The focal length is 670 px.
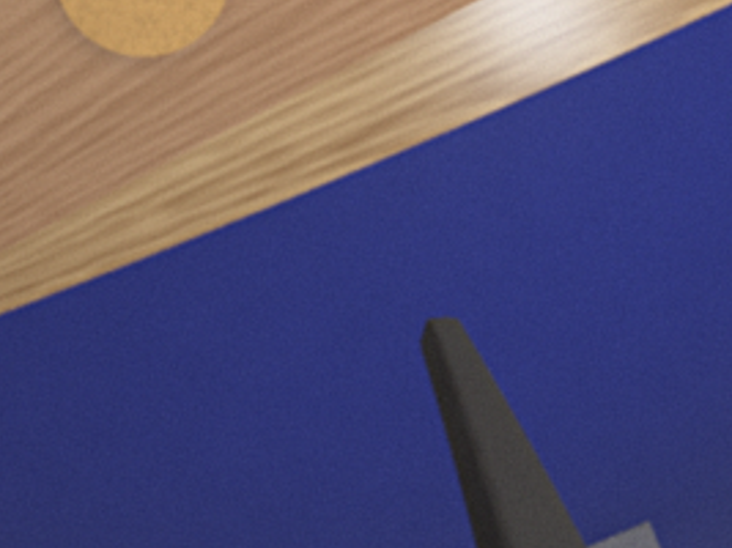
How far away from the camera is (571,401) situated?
1981mm

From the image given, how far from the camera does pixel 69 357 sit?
1517mm

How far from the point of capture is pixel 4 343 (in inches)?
57.37

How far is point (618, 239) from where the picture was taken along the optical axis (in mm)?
1577

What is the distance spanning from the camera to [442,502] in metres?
2.246

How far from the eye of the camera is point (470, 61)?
1.289ft

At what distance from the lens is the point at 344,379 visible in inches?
67.45

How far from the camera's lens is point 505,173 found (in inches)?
54.47

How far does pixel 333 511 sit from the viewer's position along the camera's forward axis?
85.18 inches
